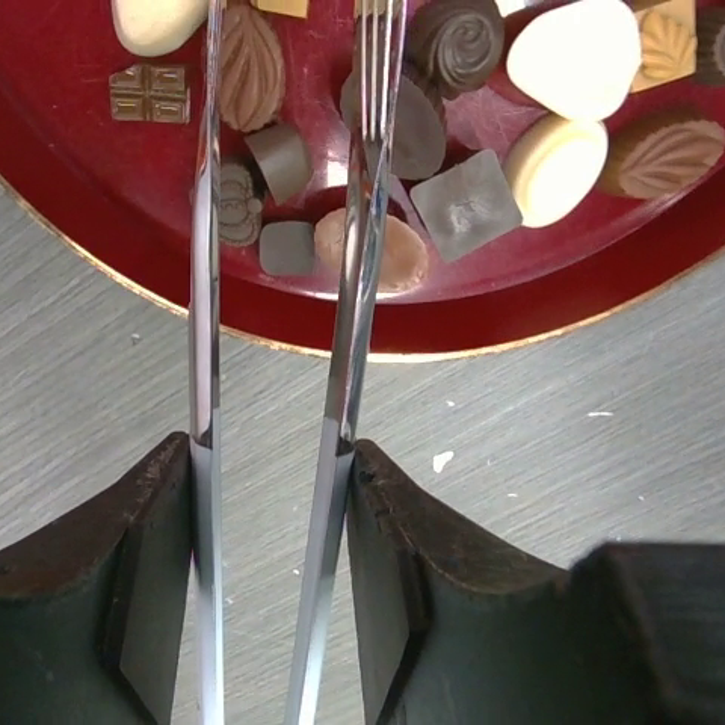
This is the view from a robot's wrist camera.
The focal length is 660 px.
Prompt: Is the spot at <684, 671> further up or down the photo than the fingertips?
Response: down

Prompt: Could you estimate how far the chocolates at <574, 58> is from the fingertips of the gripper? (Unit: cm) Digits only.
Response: 13.4

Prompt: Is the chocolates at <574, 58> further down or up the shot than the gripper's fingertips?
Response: up

